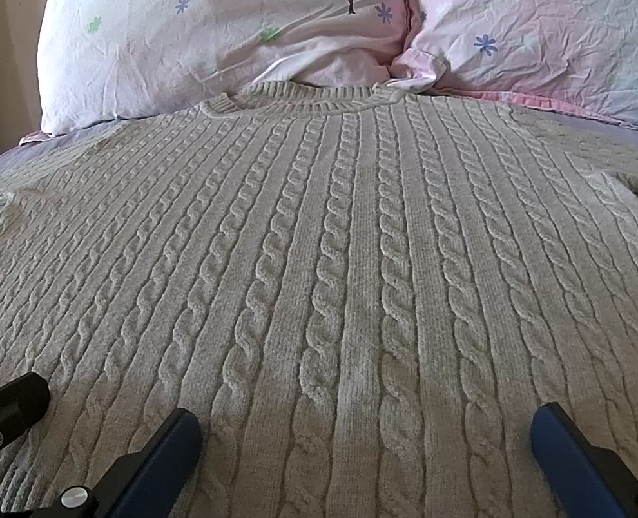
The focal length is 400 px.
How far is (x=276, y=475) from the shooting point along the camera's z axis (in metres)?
0.099

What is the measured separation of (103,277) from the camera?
0.584 feet

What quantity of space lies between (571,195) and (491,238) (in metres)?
0.079

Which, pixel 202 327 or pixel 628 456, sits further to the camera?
pixel 202 327

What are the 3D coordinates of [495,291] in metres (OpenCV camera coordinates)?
(0.068, 0.012, 0.145)

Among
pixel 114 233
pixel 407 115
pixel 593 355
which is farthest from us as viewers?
pixel 407 115

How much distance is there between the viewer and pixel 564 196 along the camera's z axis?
0.201m

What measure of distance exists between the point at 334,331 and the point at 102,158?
31.8cm

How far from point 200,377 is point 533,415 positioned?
107 millimetres

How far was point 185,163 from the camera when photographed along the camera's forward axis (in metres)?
0.283

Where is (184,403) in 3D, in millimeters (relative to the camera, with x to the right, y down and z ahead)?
(-45, 46, 120)

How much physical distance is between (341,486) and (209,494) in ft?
0.124

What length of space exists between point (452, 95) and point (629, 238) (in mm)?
300

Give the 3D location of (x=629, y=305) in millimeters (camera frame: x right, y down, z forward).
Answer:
(128, 17, 128)

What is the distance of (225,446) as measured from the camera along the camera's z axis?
0.107m

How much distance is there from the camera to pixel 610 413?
3.72 inches

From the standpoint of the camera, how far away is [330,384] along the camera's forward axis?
12.1 centimetres

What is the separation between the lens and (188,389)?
0.124m

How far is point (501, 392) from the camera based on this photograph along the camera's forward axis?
4.32 inches

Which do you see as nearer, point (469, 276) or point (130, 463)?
point (130, 463)

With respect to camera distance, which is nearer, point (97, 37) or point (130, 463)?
point (130, 463)

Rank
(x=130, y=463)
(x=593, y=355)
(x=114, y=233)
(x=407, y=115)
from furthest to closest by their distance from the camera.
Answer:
(x=407, y=115), (x=114, y=233), (x=593, y=355), (x=130, y=463)

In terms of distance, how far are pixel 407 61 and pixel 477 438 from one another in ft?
1.362
